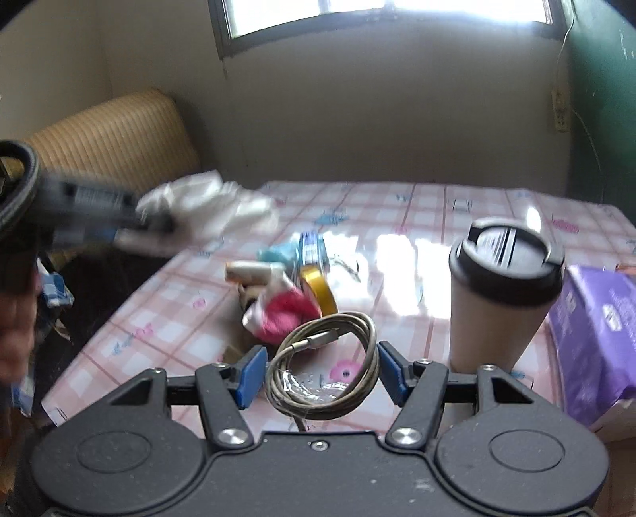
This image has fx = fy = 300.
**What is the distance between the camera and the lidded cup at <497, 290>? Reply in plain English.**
The lidded cup at <497, 290> sits 151 millimetres from the camera.

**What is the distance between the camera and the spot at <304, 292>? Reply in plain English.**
The spot at <304, 292> sits 293 millimetres from the camera.

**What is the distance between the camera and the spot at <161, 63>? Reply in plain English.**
The spot at <161, 63> sits 978 millimetres from the camera.

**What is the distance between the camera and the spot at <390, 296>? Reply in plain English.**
The spot at <390, 296> sits 335 millimetres from the camera.

